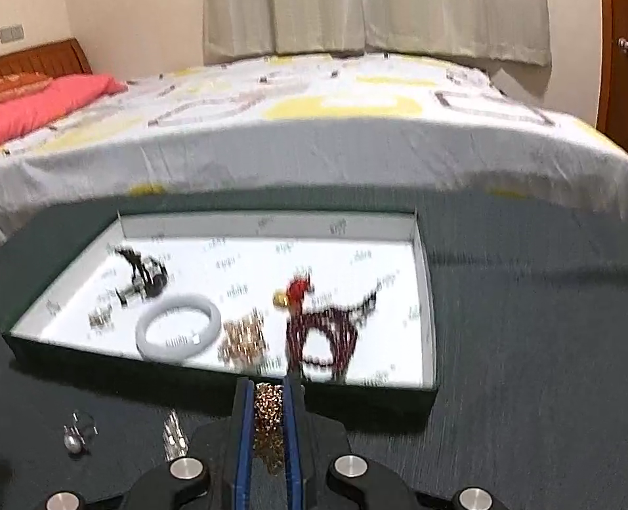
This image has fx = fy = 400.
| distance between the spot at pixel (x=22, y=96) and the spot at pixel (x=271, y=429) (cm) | 166.3 |
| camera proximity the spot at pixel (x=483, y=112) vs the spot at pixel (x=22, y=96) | spot at pixel (x=483, y=112) |
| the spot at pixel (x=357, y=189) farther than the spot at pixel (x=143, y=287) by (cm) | 21.1 |
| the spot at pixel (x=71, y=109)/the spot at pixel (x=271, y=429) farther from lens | spot at pixel (x=71, y=109) |
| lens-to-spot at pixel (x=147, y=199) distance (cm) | 60.9 |
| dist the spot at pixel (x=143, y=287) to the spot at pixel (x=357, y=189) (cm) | 32.7 |
